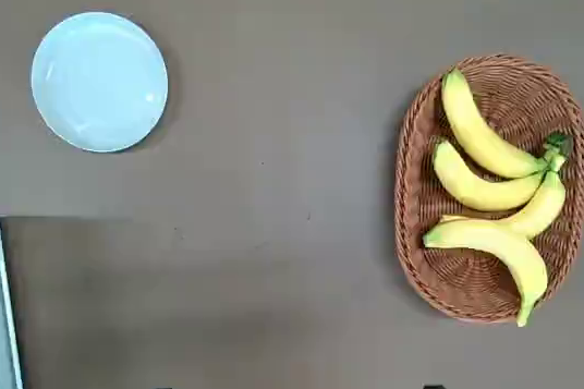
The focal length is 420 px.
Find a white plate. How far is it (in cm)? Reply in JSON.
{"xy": [98, 65], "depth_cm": 57.9}
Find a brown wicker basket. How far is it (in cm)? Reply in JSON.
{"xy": [522, 98], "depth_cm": 56.4}
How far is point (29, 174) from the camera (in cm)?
59.7
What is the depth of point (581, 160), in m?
0.543
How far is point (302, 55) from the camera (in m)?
0.586
